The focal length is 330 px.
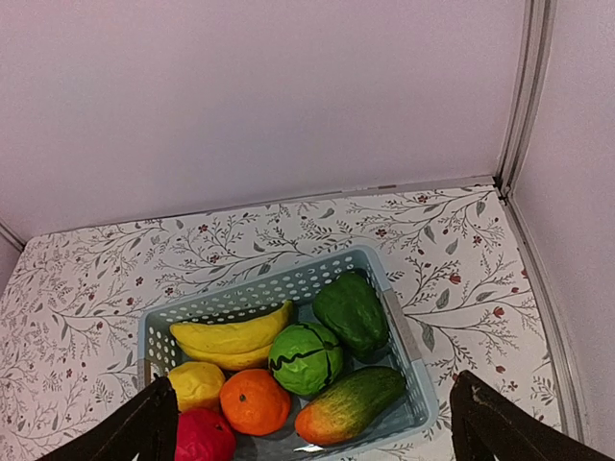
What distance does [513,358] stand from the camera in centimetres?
31.6

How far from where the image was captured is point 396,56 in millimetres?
365

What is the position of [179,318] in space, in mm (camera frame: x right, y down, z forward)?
(-163, 113, 381)

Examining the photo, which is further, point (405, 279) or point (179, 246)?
point (179, 246)

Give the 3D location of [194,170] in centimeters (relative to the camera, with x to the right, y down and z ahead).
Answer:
(-19.1, -9.7, 52.0)

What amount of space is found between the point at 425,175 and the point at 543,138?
20.8 cm

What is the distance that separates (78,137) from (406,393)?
0.615m

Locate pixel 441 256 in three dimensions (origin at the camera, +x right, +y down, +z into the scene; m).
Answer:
(0.181, 0.038, 0.423)

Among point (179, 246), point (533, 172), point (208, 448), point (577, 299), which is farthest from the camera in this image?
point (179, 246)

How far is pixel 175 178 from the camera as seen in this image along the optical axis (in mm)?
532

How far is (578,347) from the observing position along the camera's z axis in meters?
0.297

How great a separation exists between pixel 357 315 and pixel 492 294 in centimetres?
19.0

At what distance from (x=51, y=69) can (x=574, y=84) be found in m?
0.712

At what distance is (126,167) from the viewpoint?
0.510m

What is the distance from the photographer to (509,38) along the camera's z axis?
12.80 inches

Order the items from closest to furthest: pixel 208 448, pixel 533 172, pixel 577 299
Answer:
pixel 208 448, pixel 577 299, pixel 533 172

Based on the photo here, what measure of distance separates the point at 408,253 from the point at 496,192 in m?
0.203

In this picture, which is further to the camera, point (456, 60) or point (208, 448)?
point (456, 60)

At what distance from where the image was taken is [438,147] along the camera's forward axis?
47.7 centimetres

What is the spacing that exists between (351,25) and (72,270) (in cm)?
67.3

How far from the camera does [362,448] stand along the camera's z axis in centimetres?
24.8

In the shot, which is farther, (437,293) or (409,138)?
(409,138)

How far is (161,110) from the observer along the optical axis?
1.398 ft
